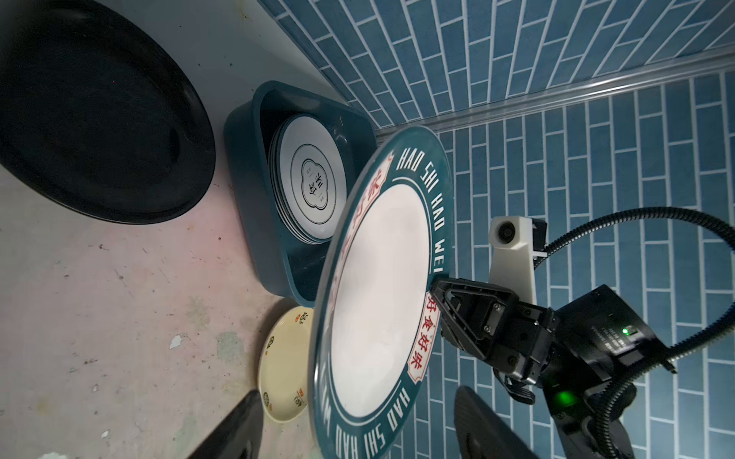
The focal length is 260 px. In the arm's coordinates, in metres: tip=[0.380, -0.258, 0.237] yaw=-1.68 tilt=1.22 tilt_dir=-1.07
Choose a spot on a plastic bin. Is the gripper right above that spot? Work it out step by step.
Plastic bin: pixel (258, 238)
Where the gripper would land: (325, 394)
Offset right in the image ≈ 0.136 m (as if seen from straight overhead; perspective puts the point's pixel left of the landing spot)
Offset up in the image ≈ 0.085 m
Image right, in the arm's axes = (cos(yaw), sin(yaw)) = (cos(-1.68), sin(-1.68)) = (-0.109, -0.994)
Image up, in the arm's axes = (-sin(yaw), cos(yaw)) = (0.994, -0.109)
Move = offset right · image right + offset up · image up = 0.136 · (-0.109, -0.994) + 0.085 · (0.994, -0.109) = (0.070, -0.144) m
Target = tip + move = (0.380, -0.258) + (0.070, -0.144) = (0.450, -0.402) m
Length of the move = √(0.070² + (-0.144)²) = 0.160 m
Lined up (within 0.02 m)? 0.160 ≥ 0.02, so no
